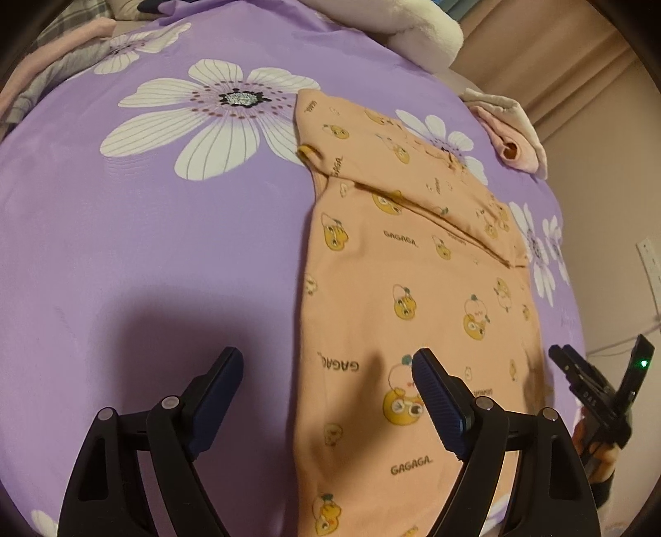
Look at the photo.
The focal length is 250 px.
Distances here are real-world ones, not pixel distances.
need distance the spot at [179, 117] to the spot at [419, 152]
Use a full sentence.

The spot at [179, 117] and the spot at [419, 152] sit about 28.6 centimeters from each other.

Find the depth of the spot at [179, 117]. Use a full sentence.

The spot at [179, 117] has a depth from the camera of 15.5 centimeters.

Estimate how far from the lens the spot at [417, 86] is. Use a full sentence.

The spot at [417, 86] is at a depth of 38.1 centimeters.

Along the viewing direction, how far away is the spot at [300, 215]? Use a full sentence.

The distance between the lens and the spot at [300, 215] is 16.8 centimeters.

distance the spot at [229, 424] and the spot at [291, 447]
Use a full sentence.

A straight line from the spot at [229, 424] to the spot at [291, 447] would be 3.3 centimeters long.

